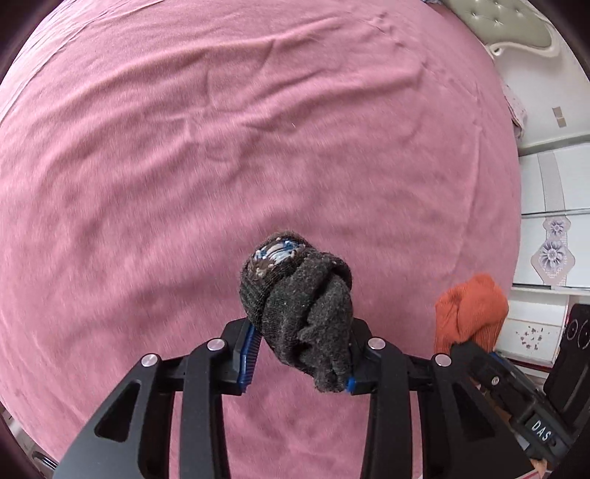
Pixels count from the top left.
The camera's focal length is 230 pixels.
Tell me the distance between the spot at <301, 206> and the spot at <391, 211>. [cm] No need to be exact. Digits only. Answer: 10
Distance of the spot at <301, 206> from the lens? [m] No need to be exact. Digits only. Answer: 0.18
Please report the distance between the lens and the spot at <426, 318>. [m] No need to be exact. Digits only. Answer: 0.23
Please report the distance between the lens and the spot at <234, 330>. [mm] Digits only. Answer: 94
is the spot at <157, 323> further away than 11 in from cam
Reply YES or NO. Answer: NO
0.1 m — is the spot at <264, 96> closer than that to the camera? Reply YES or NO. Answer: NO
